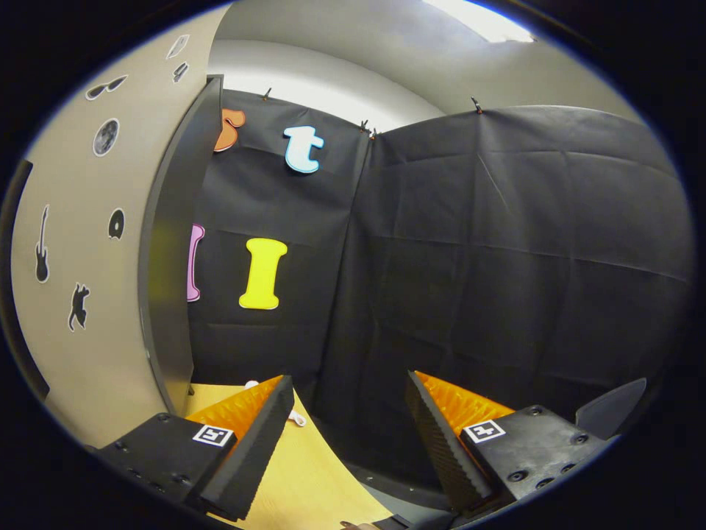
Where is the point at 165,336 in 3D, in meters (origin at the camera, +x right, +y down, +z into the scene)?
(-0.368, 0.158, 0.336)

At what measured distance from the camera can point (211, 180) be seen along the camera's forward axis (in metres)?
0.693

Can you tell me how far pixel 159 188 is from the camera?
25.7cm

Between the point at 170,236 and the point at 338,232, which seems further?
the point at 338,232

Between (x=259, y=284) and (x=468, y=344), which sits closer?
(x=468, y=344)

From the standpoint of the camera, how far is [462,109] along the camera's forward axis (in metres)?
1.260

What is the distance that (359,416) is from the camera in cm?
83.9

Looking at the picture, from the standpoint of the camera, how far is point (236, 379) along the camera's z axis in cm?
82.4

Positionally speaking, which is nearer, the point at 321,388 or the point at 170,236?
the point at 170,236

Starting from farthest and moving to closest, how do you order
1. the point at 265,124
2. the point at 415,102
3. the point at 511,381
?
the point at 415,102, the point at 265,124, the point at 511,381

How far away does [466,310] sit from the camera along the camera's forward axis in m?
0.622

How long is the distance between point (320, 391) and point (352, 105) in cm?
169.5

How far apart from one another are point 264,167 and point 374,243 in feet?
1.822

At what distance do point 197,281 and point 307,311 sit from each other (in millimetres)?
481

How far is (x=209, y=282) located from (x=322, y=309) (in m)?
0.500

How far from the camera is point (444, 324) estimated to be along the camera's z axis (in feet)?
2.175

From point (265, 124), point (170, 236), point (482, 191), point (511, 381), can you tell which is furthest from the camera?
point (265, 124)

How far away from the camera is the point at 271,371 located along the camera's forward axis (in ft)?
2.999

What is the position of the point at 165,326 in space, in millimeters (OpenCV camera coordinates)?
(-369, 135, 343)

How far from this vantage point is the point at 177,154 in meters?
0.278

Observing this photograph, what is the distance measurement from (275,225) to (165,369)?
0.687 meters

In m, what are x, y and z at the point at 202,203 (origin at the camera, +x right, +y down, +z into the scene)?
(-0.530, -0.251, 0.691)

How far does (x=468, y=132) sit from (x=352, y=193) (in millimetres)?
591
